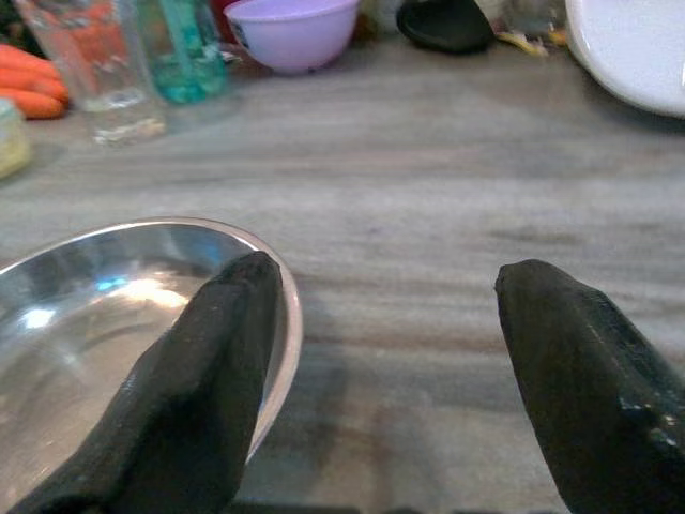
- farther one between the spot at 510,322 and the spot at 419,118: the spot at 419,118
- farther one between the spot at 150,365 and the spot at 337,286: the spot at 337,286
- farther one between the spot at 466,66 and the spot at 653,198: the spot at 466,66
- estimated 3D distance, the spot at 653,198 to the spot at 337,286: 17.5 cm
